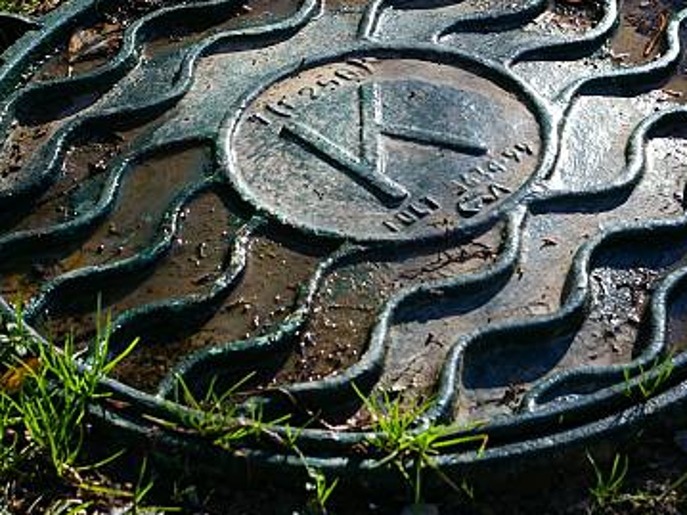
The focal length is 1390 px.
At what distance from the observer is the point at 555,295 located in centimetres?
266

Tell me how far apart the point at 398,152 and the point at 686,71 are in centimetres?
74

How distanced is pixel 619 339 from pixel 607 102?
0.70 m

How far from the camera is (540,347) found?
259 centimetres

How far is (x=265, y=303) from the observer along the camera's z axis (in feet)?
8.79

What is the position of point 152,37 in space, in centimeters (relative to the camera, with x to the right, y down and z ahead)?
(-46, -53, 332)

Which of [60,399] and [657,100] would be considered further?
[657,100]

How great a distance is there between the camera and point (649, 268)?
2730 millimetres

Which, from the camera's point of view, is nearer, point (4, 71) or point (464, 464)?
point (464, 464)

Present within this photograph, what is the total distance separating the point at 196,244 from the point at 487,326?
2.03 feet

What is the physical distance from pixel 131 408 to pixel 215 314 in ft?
0.87

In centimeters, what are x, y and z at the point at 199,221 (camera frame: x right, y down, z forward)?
(-29, -7, 284)

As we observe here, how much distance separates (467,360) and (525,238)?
328mm

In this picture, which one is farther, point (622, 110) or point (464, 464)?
point (622, 110)

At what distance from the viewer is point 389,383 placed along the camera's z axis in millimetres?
2531

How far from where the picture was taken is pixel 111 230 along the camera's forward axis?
112 inches

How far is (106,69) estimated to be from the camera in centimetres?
317

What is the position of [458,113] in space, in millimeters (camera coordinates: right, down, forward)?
(250, -312, 3015)

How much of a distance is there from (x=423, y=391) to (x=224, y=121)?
843 mm

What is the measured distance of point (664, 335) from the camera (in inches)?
101

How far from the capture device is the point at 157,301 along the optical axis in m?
2.68
